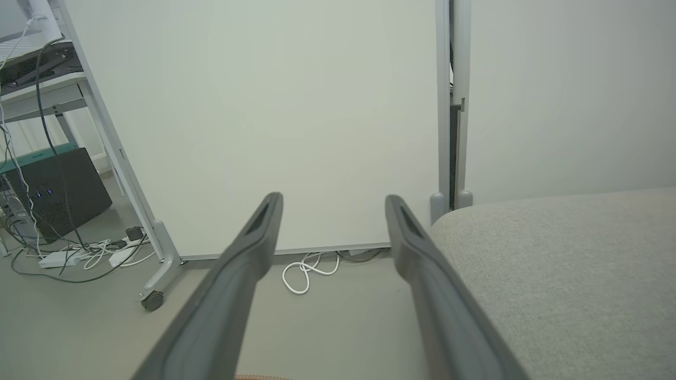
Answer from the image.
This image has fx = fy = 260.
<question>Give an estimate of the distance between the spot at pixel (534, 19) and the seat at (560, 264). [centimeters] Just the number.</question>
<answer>56.5</answer>
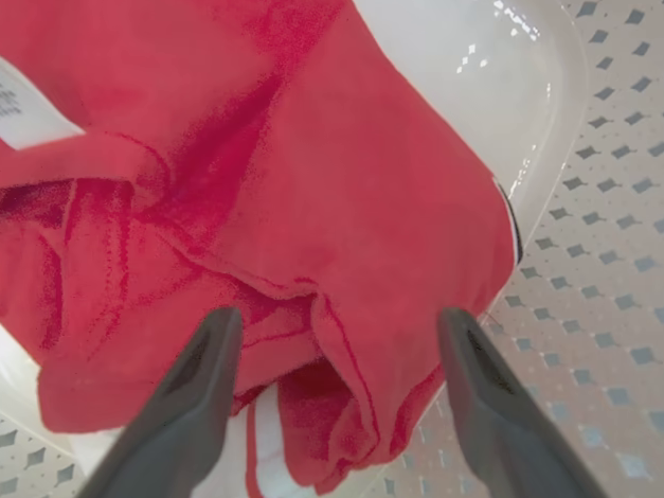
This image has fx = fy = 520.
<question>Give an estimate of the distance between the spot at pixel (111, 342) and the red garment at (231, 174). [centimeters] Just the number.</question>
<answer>5.7</answer>
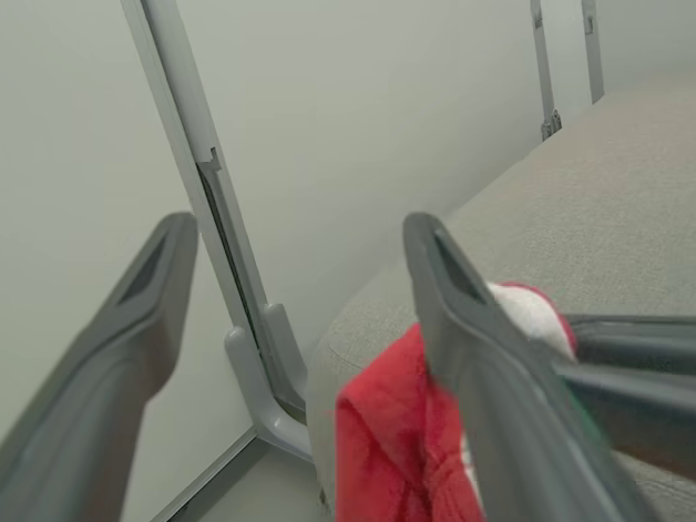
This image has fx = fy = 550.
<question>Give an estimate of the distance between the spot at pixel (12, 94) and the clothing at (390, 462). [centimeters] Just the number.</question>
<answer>59.2</answer>
